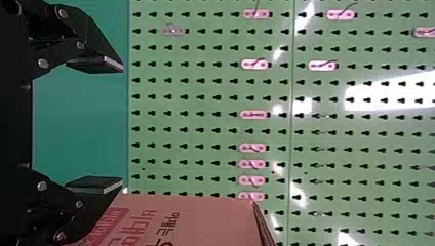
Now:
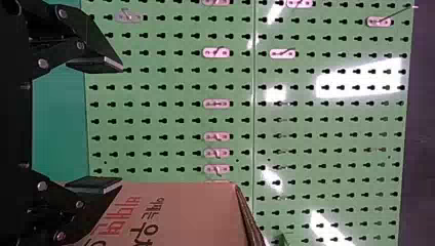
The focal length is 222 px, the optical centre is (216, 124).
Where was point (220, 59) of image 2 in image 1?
[257, 71]
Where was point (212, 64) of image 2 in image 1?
[250, 75]
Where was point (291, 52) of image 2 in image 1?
[331, 64]
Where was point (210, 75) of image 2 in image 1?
[248, 86]
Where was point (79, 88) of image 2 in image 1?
[122, 97]
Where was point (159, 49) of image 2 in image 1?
[199, 61]
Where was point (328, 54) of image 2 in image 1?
[371, 66]
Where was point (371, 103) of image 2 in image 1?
[419, 117]
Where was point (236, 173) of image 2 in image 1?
[271, 186]
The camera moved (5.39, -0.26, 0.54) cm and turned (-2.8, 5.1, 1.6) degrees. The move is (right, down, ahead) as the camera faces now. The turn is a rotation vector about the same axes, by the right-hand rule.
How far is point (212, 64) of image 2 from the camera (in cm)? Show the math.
Match in image 1: (250, 75)
Lens distortion: small
Corrected for the turn = (250, 75) rotated by (2.8, -5.1, -1.6) degrees = (229, 63)
Parallax in x = 229 − 212 = 17 px
Pixels from centre = 229 − 216 = 13 px
Depth = (focal length × move right − pixels from centre × move ahead) ÷ parallax = (222 × 5.39 − 13 × 0.54) ÷ 17 = (1196.58 − 7.02) ÷ 17 = 1189.56 ÷ 17 = 70.0 cm
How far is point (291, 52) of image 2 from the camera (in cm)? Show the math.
Match in image 1: (331, 64)
Lens distortion: small
Corrected for the turn = (331, 64) rotated by (2.8, -5.1, -1.6) degrees = (307, 52)
Parallax in x = 307 − 291 = 16 px
Pixels from centre = 307 − 216 = 91 px
Depth = (focal length × move right − pixels from centre × move ahead) ÷ parallax = (222 × 5.39 − 91 × 0.54) ÷ 16 = (1196.58 − 49.14) ÷ 16 = 1147.44 ÷ 16 = 71.7 cm
